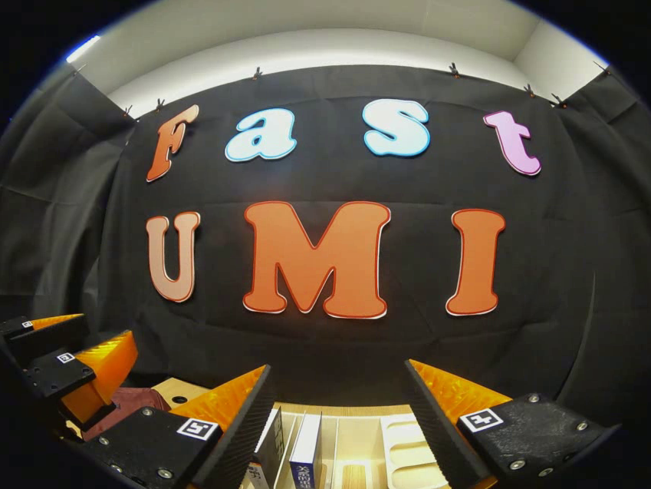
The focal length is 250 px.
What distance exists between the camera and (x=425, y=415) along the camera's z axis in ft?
0.273

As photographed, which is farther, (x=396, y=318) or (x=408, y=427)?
(x=396, y=318)

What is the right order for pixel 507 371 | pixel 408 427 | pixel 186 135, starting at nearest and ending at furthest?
pixel 408 427 < pixel 507 371 < pixel 186 135

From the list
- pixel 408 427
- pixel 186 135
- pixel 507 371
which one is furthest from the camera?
pixel 186 135

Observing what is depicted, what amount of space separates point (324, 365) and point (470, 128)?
0.863 meters

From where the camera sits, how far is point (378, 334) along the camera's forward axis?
54.3 centimetres

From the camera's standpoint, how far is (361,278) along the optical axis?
1.818ft

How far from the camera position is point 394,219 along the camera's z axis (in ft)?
1.831

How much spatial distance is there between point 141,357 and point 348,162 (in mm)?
972

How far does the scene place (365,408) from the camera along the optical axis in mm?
541

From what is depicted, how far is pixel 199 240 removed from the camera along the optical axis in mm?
622

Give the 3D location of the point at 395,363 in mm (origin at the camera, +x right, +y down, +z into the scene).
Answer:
(177, 339, 540)

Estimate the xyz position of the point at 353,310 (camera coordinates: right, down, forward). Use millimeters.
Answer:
(66, 174, 553)

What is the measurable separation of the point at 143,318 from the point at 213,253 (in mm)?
408

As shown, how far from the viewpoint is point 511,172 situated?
1.713ft

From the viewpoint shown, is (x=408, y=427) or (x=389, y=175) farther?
(x=389, y=175)

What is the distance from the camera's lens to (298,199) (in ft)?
1.971

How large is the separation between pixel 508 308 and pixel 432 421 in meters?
0.615

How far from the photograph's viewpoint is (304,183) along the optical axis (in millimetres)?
608

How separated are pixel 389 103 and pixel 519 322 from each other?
0.818 metres

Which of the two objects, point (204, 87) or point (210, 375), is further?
point (204, 87)

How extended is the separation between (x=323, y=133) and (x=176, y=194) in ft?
1.643

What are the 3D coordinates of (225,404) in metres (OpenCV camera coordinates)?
(-0.049, 0.085, 0.086)
